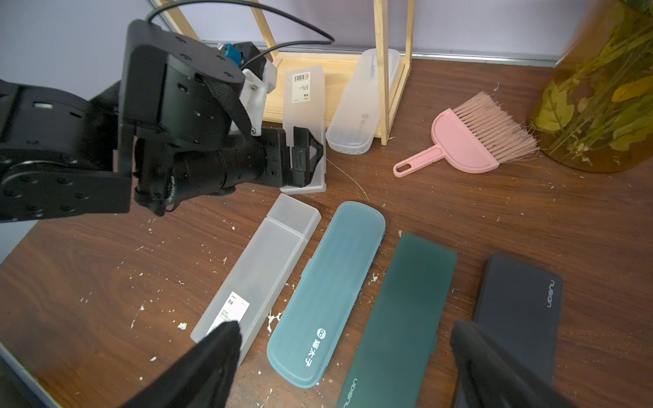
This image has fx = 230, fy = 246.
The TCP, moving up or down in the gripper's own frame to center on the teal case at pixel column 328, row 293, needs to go 13.9 cm down.
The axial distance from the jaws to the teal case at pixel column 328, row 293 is 15.3 cm.
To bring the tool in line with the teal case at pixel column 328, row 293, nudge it left.
